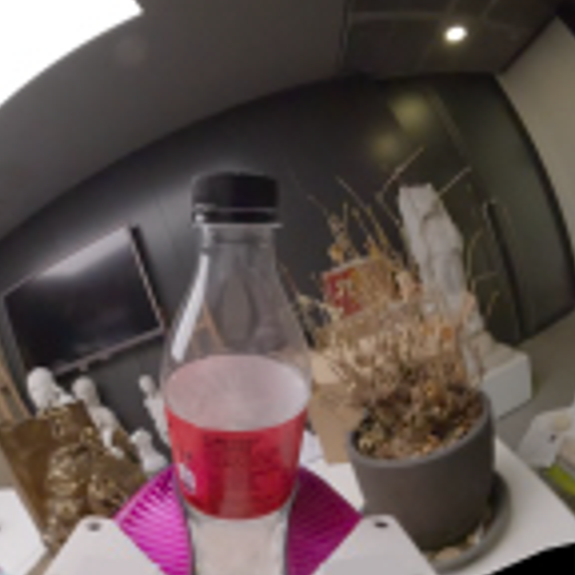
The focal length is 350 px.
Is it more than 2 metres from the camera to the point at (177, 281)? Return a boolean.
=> True
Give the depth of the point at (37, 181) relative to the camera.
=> Roughly 2.18 metres
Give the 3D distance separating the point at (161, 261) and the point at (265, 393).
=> Roughly 2.63 metres
